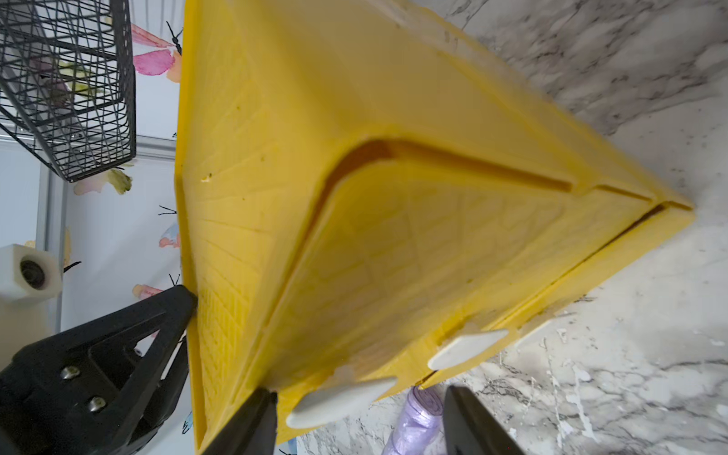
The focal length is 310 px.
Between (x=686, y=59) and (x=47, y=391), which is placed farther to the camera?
(x=686, y=59)

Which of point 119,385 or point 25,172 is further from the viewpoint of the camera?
point 25,172

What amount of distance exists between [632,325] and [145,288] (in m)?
0.699

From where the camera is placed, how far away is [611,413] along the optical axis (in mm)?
200

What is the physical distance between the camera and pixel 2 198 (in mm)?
469

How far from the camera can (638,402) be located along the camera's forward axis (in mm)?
190

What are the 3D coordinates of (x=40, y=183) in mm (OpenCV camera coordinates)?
(-529, -67, 476)

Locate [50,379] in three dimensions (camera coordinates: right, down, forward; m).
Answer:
(-0.149, 0.067, 0.136)

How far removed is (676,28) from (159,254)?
72.7 centimetres

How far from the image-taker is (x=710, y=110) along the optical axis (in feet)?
0.559

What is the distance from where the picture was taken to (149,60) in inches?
16.14

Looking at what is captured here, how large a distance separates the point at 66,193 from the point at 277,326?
66.3 centimetres

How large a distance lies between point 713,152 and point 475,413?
7.85 inches

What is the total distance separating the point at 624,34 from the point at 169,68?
1.669ft

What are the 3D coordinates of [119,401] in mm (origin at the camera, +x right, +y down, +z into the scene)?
(-121, 80, 144)

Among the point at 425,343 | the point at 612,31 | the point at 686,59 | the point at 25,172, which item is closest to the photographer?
the point at 425,343

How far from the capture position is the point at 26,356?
136mm

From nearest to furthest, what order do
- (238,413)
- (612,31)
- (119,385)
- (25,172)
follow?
1. (238,413)
2. (119,385)
3. (612,31)
4. (25,172)

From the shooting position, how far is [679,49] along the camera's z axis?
0.592 feet

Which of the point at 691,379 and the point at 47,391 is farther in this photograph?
the point at 691,379

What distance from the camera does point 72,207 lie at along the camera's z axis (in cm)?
52.0

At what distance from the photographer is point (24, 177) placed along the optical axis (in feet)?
1.590

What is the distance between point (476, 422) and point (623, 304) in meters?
0.186
